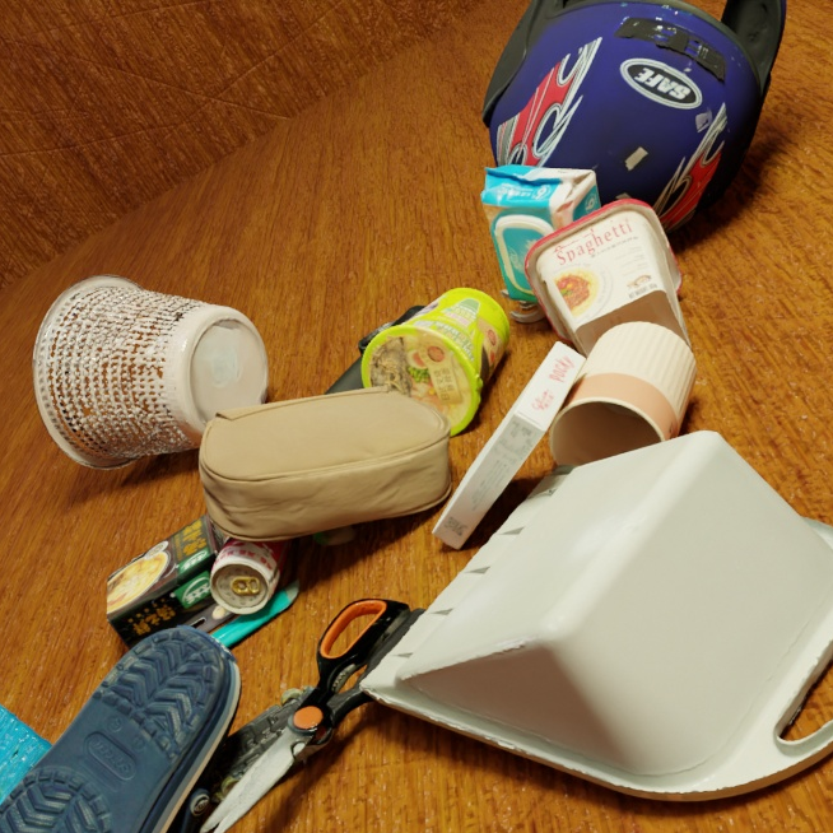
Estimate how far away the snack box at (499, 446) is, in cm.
84.5
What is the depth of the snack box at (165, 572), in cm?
103.1
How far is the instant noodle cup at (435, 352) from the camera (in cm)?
106.0
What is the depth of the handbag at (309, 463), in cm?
96.0
